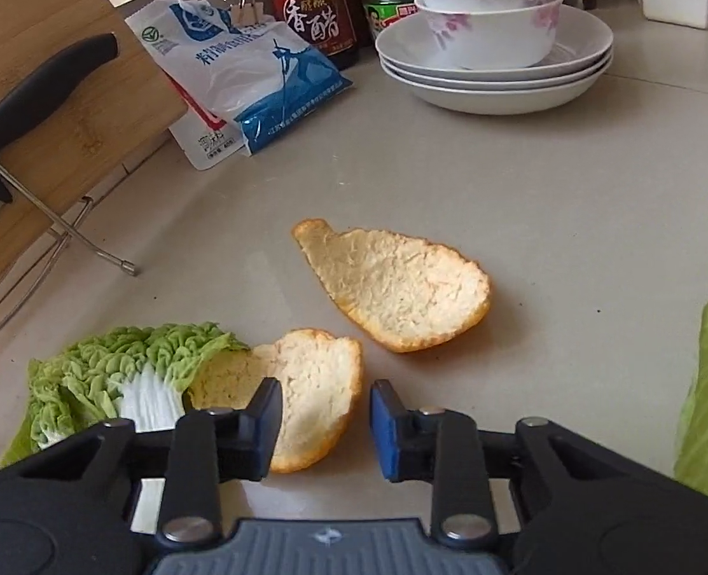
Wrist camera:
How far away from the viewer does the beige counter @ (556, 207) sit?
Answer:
9.1 in
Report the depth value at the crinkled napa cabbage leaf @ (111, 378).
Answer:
7.0 in
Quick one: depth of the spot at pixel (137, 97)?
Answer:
10.8 in
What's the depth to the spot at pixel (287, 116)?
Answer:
13.6 in
